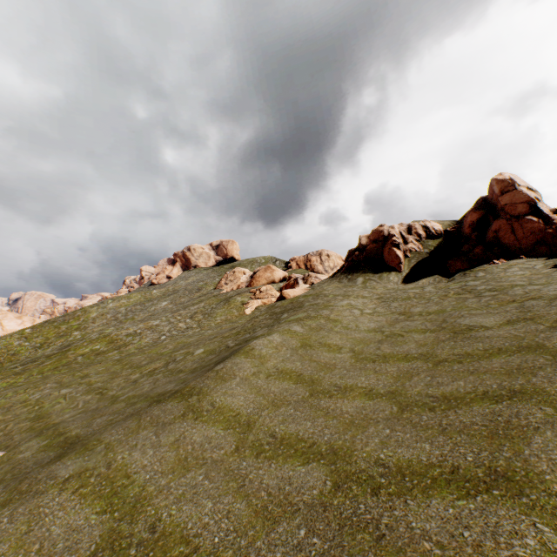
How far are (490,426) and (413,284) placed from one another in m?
20.8

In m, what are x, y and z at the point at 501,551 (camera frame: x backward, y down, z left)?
(-3.03, 2.97, -2.43)

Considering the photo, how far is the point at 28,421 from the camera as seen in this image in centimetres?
1627

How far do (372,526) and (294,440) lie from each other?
3223 millimetres

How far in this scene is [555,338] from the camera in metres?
8.51

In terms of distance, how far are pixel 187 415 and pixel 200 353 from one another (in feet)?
41.6

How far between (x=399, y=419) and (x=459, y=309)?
10706 mm

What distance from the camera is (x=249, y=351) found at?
1312cm

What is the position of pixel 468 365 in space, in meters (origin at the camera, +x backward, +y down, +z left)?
(-8.65, 2.72, -5.91)

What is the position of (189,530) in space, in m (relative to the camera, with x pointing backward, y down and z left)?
(-4.83, 4.37, 1.55)

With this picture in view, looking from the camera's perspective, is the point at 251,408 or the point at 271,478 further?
the point at 251,408

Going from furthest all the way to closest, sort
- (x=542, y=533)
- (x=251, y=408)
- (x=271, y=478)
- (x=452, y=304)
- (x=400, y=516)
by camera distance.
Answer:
(x=452, y=304) → (x=251, y=408) → (x=271, y=478) → (x=400, y=516) → (x=542, y=533)

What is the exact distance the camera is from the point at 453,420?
6.07m

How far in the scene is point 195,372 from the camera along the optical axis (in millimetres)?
14797

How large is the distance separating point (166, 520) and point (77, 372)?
24.7 metres

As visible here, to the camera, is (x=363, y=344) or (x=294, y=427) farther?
(x=363, y=344)

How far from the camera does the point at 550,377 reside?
21.4 ft

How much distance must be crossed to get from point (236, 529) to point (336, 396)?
4.95 m

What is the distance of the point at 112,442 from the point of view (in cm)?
844

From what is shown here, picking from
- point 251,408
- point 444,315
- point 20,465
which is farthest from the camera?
point 444,315

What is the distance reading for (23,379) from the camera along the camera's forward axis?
30531mm

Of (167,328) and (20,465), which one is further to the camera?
(167,328)

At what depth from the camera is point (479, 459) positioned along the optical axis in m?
4.64
